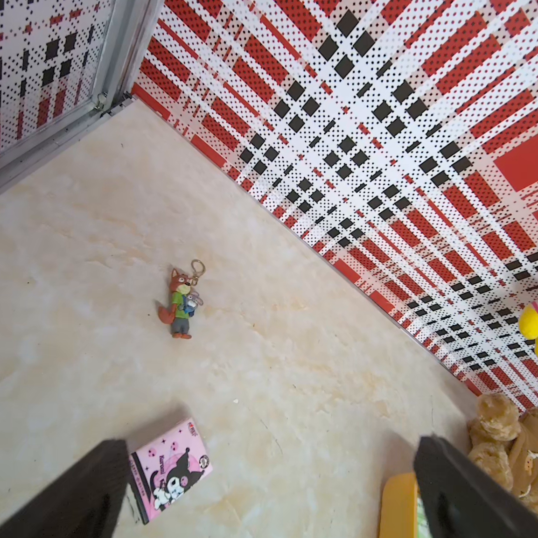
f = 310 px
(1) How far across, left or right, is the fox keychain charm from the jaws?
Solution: Left: 112 mm.
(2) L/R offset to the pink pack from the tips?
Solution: Left: 91 mm.
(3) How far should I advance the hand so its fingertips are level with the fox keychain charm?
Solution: 246 mm.
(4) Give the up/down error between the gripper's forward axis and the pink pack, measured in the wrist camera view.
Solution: Down: 186 mm.
